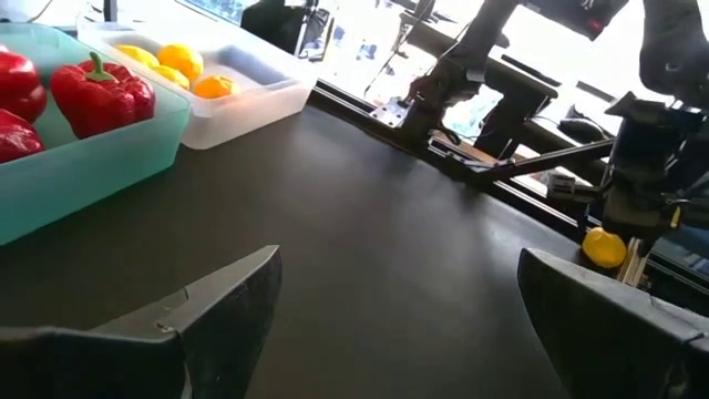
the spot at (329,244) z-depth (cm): 35.4
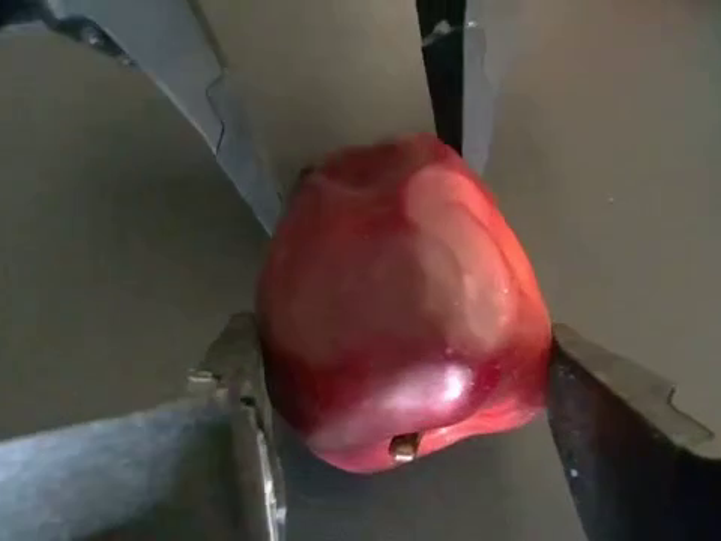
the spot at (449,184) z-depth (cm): 9.7
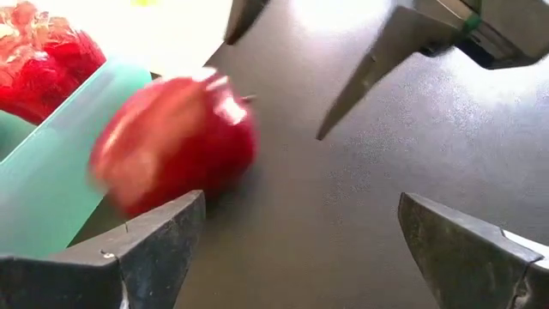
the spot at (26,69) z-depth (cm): 14.5
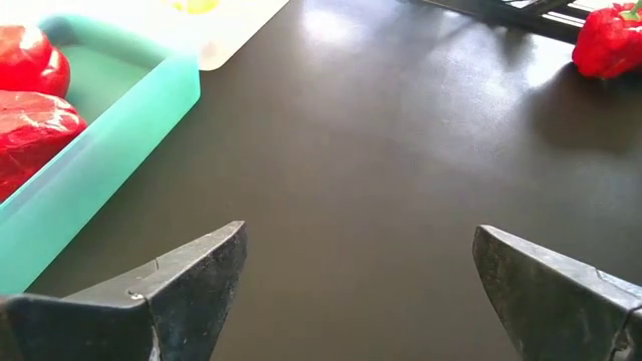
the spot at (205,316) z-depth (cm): 8.2
